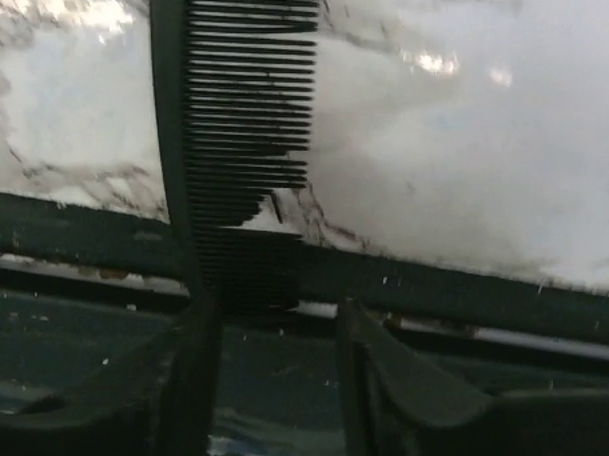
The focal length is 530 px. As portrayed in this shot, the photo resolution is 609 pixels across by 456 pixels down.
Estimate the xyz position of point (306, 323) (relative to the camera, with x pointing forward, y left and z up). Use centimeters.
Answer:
(16.7, -0.1, -3.1)

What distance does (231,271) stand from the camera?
151 millimetres

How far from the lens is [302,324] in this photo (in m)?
0.17

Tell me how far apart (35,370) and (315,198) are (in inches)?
4.53

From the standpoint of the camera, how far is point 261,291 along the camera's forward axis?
0.514 feet

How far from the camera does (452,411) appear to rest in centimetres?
7.0

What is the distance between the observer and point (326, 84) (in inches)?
4.76

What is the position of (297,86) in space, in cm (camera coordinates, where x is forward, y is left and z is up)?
(12.1, 0.2, 3.3)

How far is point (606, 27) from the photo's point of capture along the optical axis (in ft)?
0.37

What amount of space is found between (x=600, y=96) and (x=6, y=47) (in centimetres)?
13.6

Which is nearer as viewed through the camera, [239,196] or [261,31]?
[261,31]

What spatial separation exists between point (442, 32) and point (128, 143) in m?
0.08

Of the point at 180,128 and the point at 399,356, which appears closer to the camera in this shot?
the point at 399,356

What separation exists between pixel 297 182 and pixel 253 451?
11.5 cm

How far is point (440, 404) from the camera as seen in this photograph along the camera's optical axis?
74 mm

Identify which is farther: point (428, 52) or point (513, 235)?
point (513, 235)

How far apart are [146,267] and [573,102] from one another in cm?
12.5

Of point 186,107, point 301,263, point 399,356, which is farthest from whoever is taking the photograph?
point 301,263

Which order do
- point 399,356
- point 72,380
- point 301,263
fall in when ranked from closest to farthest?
point 399,356 → point 301,263 → point 72,380

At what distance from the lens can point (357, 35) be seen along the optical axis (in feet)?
0.38

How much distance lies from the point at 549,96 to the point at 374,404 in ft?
0.28

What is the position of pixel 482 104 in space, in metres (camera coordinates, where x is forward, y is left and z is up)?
(0.124, -0.042, 0.029)

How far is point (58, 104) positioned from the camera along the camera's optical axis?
12.4cm
